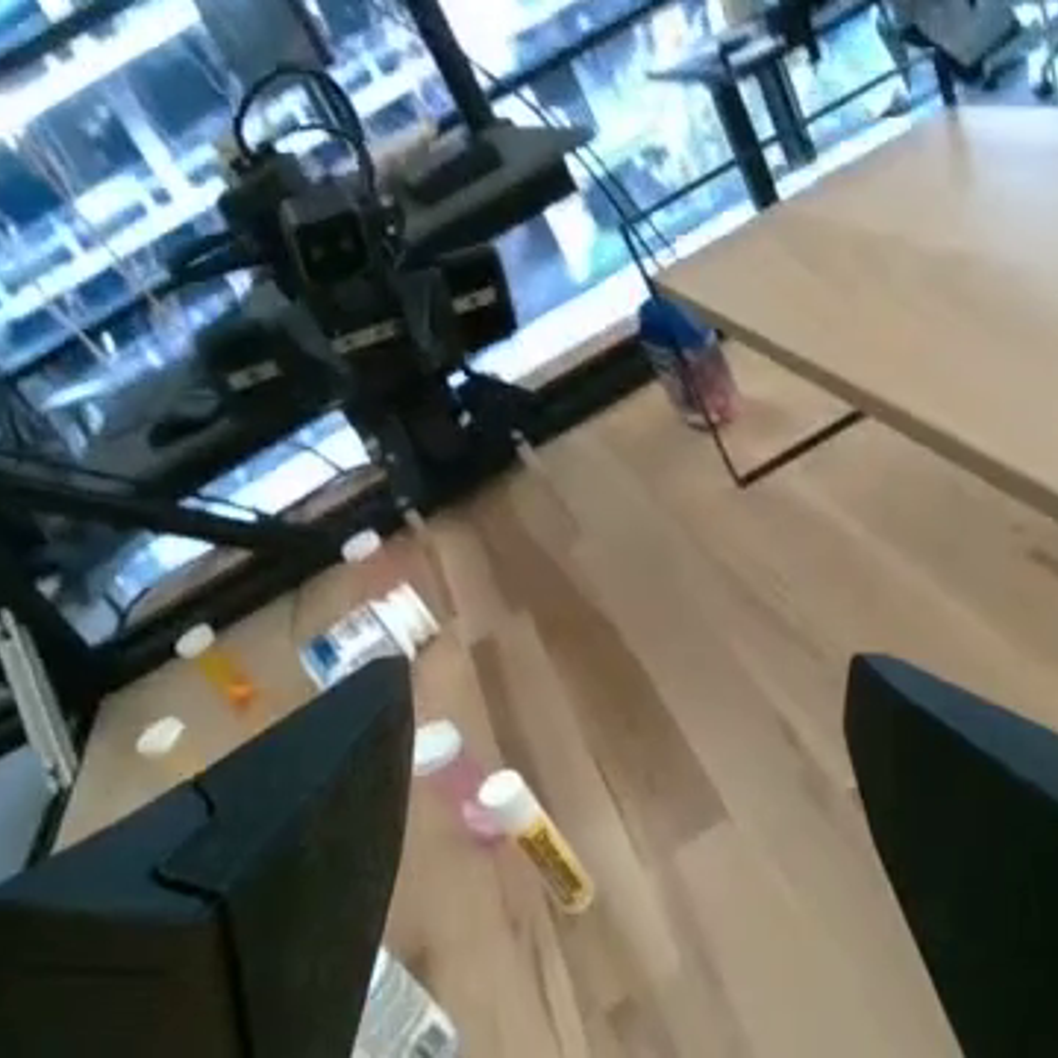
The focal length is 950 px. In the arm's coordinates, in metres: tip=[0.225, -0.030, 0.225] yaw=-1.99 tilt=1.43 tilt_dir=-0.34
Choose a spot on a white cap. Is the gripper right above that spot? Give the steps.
White cap: at (506, 794)
Spot straight below the gripper: below the picture
Error right in the picture ≈ -0.112 m
Error up in the picture ≈ 0.178 m
Picture right, in the arm's axes = (cos(yaw), sin(yaw)) = (cos(-1.99), sin(-1.99)) = (-0.407, -0.913)
Picture up, in the arm's axes = (-sin(yaw), cos(yaw)) = (0.913, -0.407)
Move = error right × picture right + error up × picture up = -0.112 × (-0.407, -0.913) + 0.178 × (0.913, -0.407) = (0.208, 0.030) m
New position = tip + move = (0.225, -0.030) + (0.208, 0.030) = (0.433, 0.000) m
Distance to move = √(0.208² + 0.030²) = 0.210 m
Lined up (within 0.02 m)? 0.210 ≥ 0.02, so no
